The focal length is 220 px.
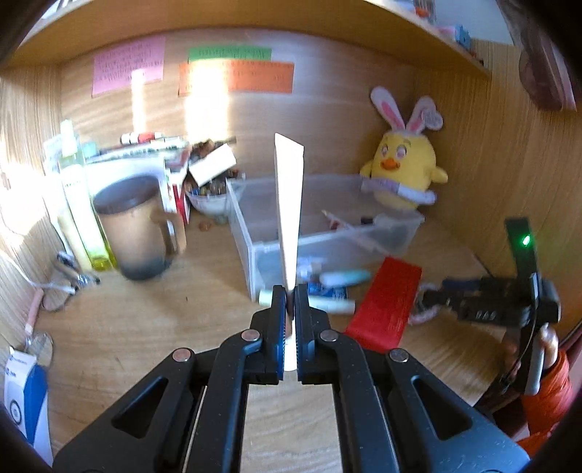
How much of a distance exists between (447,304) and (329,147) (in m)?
0.386

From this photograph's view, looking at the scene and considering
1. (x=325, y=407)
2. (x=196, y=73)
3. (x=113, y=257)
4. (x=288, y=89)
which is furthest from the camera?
(x=288, y=89)

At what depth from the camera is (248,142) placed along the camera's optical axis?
0.396 m

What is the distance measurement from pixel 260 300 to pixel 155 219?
146 mm

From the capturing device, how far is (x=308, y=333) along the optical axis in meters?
0.079

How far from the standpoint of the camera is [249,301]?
245mm

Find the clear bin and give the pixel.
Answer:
[327, 225]

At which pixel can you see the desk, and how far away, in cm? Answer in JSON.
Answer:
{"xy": [174, 320], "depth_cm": 20.8}

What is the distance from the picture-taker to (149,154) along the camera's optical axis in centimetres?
24.1

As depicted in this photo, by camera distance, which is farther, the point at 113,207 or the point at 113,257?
the point at 113,257

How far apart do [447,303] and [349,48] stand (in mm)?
480

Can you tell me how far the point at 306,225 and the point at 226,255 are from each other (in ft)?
0.477

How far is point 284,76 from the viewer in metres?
0.338

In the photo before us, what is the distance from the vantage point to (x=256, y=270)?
0.221m

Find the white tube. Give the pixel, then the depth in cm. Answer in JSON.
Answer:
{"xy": [288, 215], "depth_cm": 10.4}

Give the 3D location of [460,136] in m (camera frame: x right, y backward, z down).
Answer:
(0.356, -0.335, -0.208)

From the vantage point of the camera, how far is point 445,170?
39.7cm

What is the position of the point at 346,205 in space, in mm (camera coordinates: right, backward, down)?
(107, -423, -59)

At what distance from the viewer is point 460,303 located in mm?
172

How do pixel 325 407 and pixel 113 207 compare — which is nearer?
pixel 325 407
